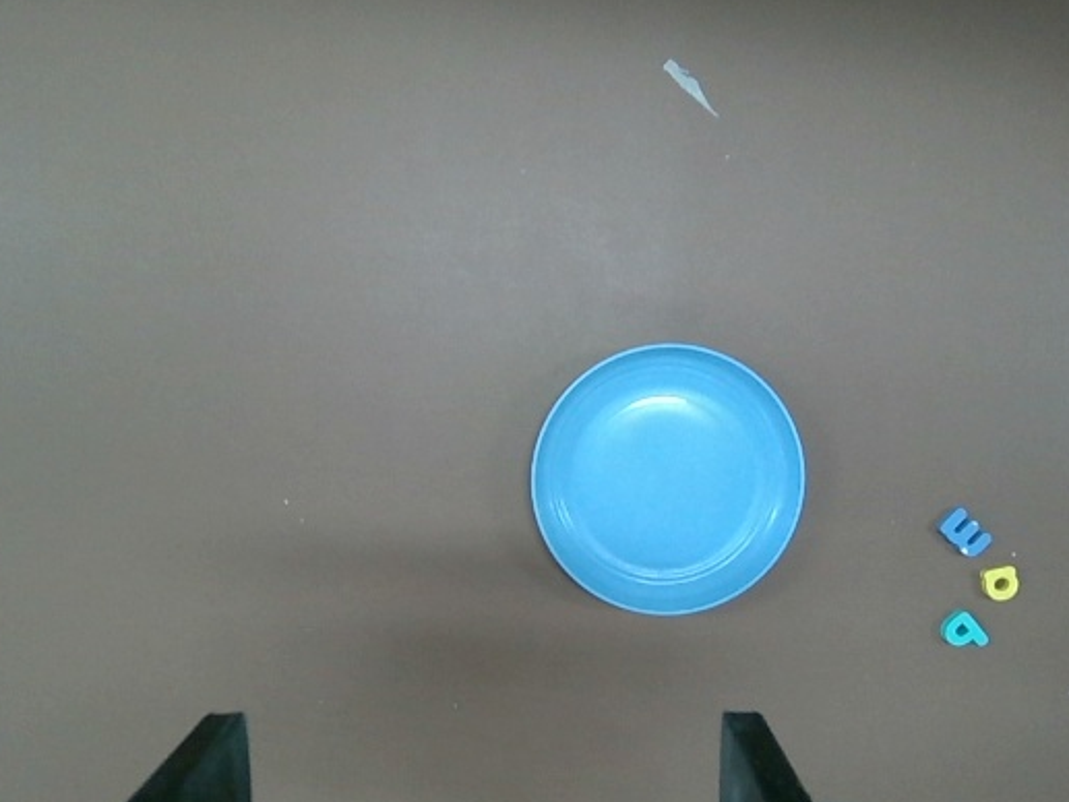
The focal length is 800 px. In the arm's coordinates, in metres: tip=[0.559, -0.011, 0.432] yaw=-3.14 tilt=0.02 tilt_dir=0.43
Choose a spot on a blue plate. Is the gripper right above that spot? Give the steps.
Blue plate: at (670, 478)
Going straight down, the gripper lands at: (533, 460)
Offset right in the image ≈ 0.101 m
Offset up in the image ≈ -0.017 m
Image right, in the arm's axes = (cos(yaw), sin(yaw)) = (cos(-3.14), sin(-3.14)) = (-1.000, -0.002)
Image up, in the arm's axes = (-sin(yaw), cos(yaw)) = (0.002, -1.000)
Move = offset right · image right + offset up · image up = 0.101 · (-1.000, -0.002) + (-0.017) · (0.002, -1.000) = (-0.101, 0.017) m
Target = tip + move = (0.559, -0.011) + (-0.101, 0.017) = (0.458, 0.006) m
Distance to move = √((-0.101)² + 0.017²) = 0.102 m
Lined up (within 0.02 m)? 0.102 ≥ 0.02, so no
